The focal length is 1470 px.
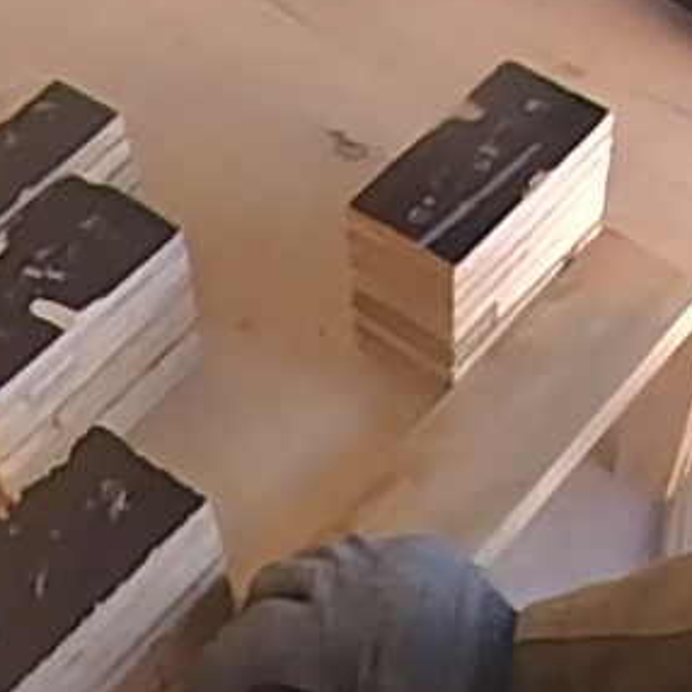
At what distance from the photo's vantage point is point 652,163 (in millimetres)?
766

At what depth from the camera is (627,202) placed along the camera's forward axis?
74.3cm

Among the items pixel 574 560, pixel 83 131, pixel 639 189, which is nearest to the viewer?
pixel 83 131

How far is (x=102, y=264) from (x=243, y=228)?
13.7cm

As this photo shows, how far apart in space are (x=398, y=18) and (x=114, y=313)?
295 millimetres

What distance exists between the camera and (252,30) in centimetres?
82.6

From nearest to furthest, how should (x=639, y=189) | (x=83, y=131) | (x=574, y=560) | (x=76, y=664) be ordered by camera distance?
(x=76, y=664) → (x=83, y=131) → (x=639, y=189) → (x=574, y=560)

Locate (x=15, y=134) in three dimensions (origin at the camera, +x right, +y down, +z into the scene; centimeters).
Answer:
(-14.5, -9.3, 66.5)

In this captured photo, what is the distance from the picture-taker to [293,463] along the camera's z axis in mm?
666

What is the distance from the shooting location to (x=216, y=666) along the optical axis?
538 mm

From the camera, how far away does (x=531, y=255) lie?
663mm

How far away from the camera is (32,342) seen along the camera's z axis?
23.45 inches

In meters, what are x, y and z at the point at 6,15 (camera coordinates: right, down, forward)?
(-0.186, -0.182, 0.830)

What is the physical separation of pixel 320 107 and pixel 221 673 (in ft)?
1.167

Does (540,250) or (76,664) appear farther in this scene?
(540,250)

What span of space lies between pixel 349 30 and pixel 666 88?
178 millimetres

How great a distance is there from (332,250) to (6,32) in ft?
0.770

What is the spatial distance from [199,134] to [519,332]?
21.3cm

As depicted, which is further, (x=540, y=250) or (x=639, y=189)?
(x=639, y=189)

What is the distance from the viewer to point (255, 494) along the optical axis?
65.4cm

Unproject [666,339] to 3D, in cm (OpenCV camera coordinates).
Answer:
(15.1, -0.3, 68.5)

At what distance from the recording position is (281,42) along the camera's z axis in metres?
0.823
